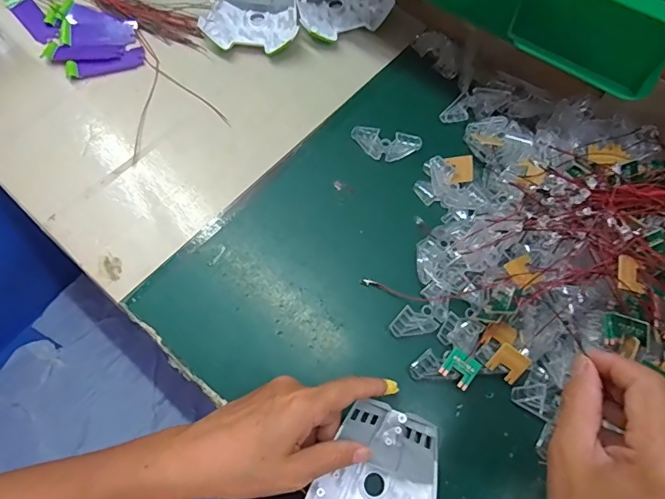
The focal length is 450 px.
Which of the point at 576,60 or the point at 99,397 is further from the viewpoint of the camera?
the point at 99,397

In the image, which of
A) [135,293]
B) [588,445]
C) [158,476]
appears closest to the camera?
[588,445]

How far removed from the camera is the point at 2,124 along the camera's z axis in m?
0.454

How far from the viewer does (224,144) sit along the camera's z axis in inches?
17.64

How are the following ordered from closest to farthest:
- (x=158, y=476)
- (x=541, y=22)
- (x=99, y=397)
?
(x=158, y=476) < (x=541, y=22) < (x=99, y=397)

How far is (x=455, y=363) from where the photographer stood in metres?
0.362

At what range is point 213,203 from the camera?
42.4cm

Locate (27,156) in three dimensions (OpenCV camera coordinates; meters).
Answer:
(-0.299, -0.091, 0.442)

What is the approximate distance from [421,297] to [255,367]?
152 mm

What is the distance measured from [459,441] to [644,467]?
168mm

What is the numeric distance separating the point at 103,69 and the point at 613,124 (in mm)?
509

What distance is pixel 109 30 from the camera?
48.7 centimetres

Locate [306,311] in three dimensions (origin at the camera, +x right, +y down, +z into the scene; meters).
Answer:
(-0.023, 0.054, 0.389)

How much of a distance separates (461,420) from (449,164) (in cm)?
22.8

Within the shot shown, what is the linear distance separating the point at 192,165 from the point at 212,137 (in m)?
0.036

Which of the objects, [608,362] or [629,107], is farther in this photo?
[629,107]

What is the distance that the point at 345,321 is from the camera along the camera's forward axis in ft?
1.268

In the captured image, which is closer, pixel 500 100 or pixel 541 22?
pixel 541 22

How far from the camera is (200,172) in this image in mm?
437

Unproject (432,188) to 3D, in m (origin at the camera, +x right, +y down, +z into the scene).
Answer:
(0.094, -0.057, 0.425)

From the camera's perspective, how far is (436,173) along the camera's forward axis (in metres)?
0.429

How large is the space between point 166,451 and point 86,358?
56.0 centimetres

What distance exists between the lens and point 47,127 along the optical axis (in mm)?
453
